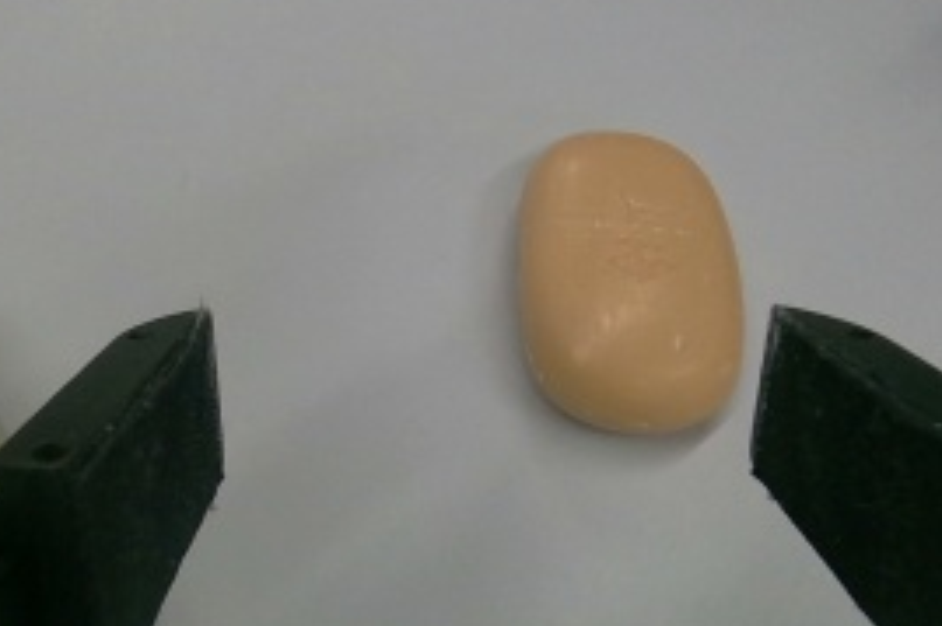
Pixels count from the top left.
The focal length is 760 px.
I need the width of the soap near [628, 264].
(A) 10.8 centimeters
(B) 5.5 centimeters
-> B
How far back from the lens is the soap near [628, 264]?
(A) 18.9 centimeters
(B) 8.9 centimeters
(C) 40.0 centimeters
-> A
